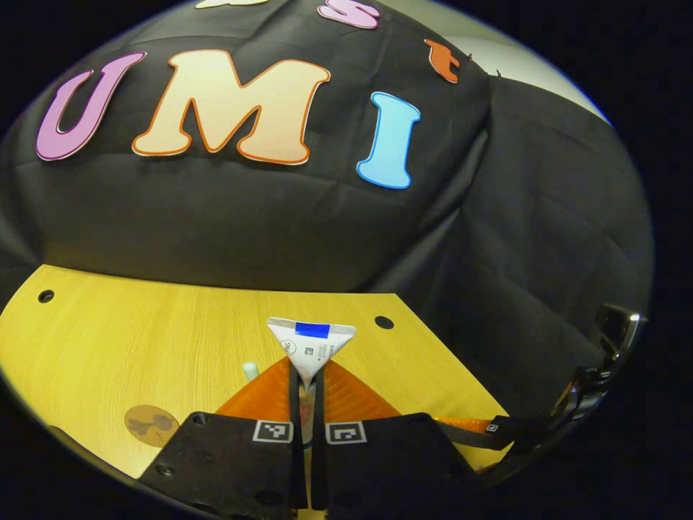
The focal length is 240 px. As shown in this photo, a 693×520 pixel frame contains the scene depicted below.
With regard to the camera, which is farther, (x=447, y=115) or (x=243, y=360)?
(x=447, y=115)

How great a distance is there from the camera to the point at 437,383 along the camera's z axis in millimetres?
409

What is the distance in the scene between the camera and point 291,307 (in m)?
0.501

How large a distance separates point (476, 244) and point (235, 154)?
0.677 meters

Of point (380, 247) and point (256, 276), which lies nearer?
point (256, 276)

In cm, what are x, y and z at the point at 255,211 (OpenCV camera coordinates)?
(-17.9, -11.1, 42.4)

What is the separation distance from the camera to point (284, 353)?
1.228 ft

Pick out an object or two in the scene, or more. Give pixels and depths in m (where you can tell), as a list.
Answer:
- toothbrush (250, 370)
- white toothpaste tube (311, 345): 0.122 m
- coaster (151, 422)

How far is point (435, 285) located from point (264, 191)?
1.891ft

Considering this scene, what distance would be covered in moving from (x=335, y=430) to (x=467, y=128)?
0.786 meters

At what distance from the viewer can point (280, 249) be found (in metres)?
0.496

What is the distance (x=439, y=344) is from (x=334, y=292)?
1.104ft

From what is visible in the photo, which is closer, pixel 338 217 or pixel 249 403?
pixel 249 403

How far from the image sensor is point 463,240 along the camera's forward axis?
665 millimetres

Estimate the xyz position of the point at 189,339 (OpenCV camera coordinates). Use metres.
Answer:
(-0.269, 0.159, 0.313)

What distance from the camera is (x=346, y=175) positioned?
46.2 cm

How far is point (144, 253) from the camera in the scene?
0.351 metres

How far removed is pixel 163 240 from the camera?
0.361m
